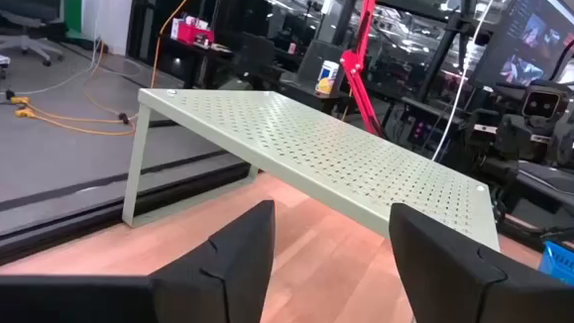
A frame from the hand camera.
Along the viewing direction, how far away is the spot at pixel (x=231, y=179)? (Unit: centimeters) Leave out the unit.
49.7

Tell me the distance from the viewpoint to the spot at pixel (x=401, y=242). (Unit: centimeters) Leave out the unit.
9.4

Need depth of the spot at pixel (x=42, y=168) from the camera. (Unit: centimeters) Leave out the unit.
155.8

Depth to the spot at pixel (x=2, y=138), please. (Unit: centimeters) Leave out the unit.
168.4

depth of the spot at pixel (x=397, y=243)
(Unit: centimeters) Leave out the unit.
9.7

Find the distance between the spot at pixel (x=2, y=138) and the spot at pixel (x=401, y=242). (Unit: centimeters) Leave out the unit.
218.2

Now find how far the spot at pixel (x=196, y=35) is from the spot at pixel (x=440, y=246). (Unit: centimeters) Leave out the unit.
265.0

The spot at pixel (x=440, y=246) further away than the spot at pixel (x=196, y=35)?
nope

